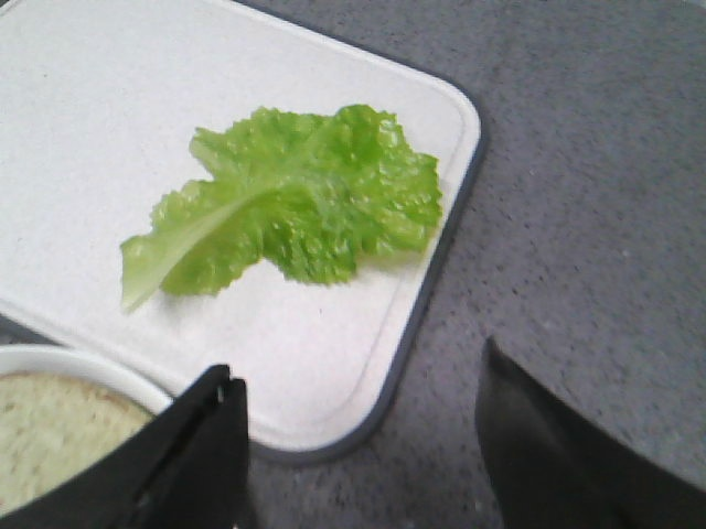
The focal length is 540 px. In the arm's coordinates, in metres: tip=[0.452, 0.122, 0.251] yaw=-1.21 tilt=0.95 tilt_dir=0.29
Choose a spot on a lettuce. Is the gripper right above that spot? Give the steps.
Lettuce: at (292, 211)
Where the gripper would land: (332, 502)
Gap right in the image ≈ -0.022 m
Gap up in the image ≈ 0.128 m
Image right, in the arm's axes = (cos(yaw), sin(yaw)) = (cos(-1.21), sin(-1.21)) = (0.353, -0.936)
Image up, in the arm's axes = (-sin(yaw), cos(yaw)) = (0.936, 0.353)
Move = gap right × image right + gap up × image up = -0.022 × (0.353, -0.936) + 0.128 × (0.936, 0.353) = (0.112, 0.066) m
New position = tip + move = (0.452, 0.122) + (0.112, 0.066) = (0.564, 0.188) m
Length of the move = √(0.112² + 0.066²) = 0.130 m
Lined up (within 0.02 m)? 0.130 ≥ 0.02, so no
